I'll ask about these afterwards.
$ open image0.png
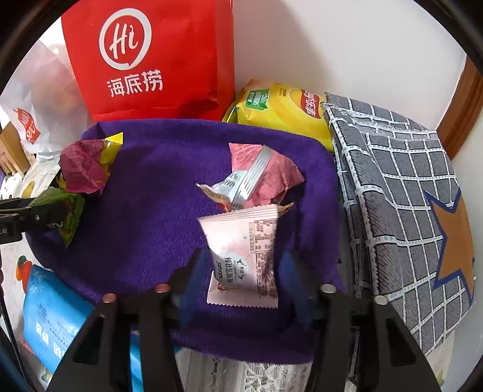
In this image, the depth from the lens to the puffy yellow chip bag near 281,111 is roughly 20 centimetres.
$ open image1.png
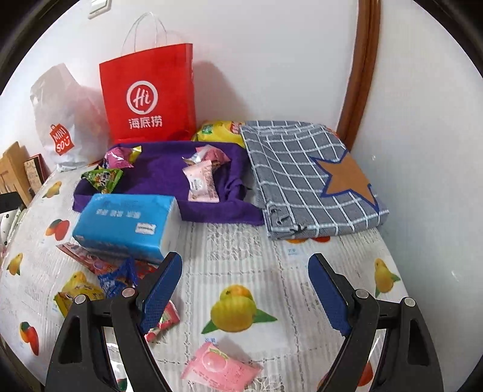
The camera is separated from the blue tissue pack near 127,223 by 20 centimetres.
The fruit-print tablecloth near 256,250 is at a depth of 26 centimetres.
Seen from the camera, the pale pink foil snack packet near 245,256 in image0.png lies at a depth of 12 centimetres.
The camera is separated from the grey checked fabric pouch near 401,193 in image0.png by 16 centimetres.
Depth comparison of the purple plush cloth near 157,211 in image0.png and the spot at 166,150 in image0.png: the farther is the spot at 166,150 in image0.png.
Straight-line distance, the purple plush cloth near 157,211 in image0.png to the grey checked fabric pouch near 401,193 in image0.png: 27 centimetres.
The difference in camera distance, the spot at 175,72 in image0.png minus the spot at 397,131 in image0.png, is -4 centimetres.
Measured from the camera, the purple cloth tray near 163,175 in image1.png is 36 centimetres away.
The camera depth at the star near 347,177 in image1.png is 36 centimetres.
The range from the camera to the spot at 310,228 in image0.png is 14 centimetres.
